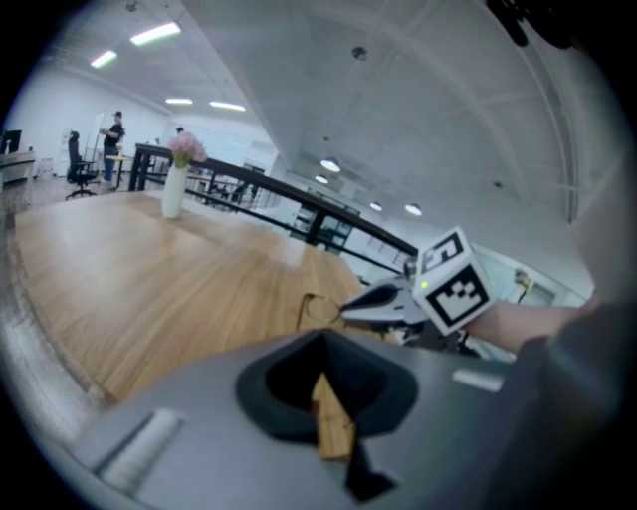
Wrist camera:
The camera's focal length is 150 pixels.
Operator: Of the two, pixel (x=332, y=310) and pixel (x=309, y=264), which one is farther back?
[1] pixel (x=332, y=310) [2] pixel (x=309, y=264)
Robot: 2
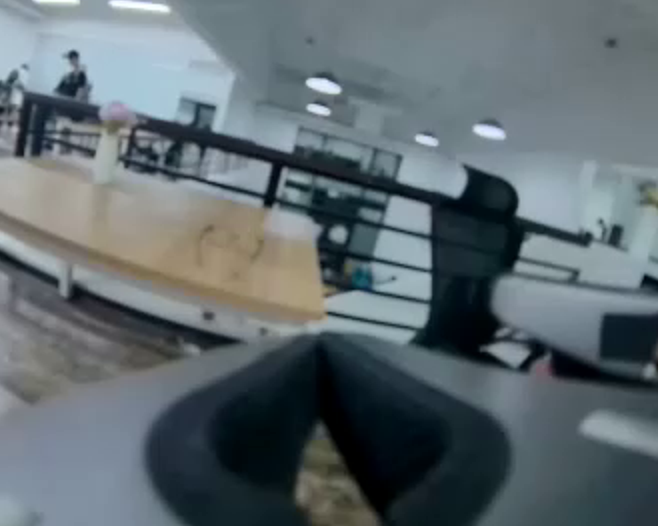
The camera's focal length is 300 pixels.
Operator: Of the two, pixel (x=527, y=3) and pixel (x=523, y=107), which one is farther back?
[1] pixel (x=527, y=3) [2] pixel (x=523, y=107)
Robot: 2
